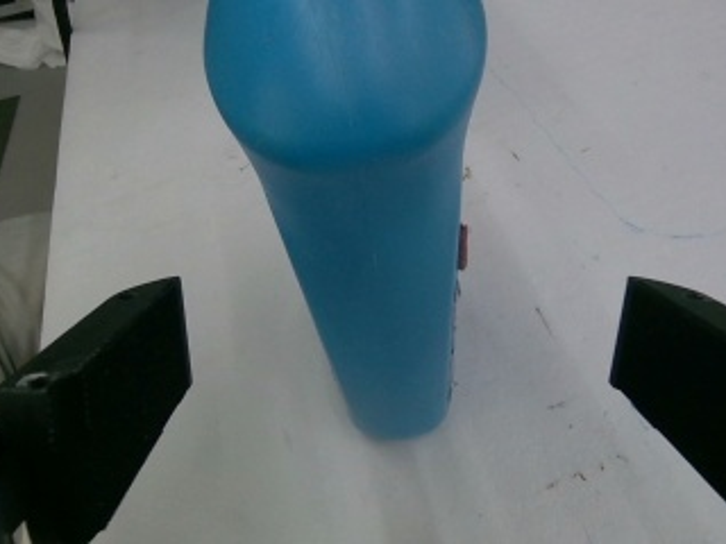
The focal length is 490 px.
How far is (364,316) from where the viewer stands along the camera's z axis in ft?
0.38

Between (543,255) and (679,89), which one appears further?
(679,89)

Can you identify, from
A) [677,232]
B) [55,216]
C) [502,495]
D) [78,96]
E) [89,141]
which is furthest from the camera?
[78,96]

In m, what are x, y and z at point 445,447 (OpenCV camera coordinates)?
(0.033, 0.071, 0.199)

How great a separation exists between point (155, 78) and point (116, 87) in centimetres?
3.1

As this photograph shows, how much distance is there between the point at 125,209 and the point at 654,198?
11.77 inches

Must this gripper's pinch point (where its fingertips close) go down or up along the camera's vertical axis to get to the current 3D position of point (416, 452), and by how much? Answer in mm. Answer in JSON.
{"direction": "down", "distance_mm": 66}

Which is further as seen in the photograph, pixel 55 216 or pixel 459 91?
pixel 55 216

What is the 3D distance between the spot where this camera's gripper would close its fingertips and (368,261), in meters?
0.02

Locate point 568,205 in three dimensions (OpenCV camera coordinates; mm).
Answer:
(108, -35, 262)

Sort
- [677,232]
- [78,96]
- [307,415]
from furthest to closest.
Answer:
1. [78,96]
2. [677,232]
3. [307,415]

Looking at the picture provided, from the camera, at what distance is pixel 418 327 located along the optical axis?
0.408 feet

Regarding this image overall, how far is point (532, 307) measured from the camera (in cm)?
23.0

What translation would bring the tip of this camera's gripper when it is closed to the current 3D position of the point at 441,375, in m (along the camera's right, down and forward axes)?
(0.018, 0.026, 0.043)

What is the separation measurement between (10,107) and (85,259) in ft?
5.46

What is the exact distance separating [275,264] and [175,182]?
0.10 meters

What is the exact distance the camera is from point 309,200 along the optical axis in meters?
0.09

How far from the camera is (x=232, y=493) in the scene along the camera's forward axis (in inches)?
7.78

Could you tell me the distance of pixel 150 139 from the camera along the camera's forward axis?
0.33 m

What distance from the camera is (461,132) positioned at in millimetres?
84

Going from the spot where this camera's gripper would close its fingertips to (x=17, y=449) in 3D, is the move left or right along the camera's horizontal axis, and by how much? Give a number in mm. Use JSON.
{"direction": "left", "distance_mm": 50}

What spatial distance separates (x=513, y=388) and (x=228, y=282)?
150mm

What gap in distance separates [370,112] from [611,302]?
19.3 centimetres

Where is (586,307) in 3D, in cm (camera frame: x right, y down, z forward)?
(10.2, 1.6, 22.7)

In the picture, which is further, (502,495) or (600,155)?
(600,155)

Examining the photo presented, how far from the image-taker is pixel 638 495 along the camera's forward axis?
18.2cm

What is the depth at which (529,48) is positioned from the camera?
0.34 m
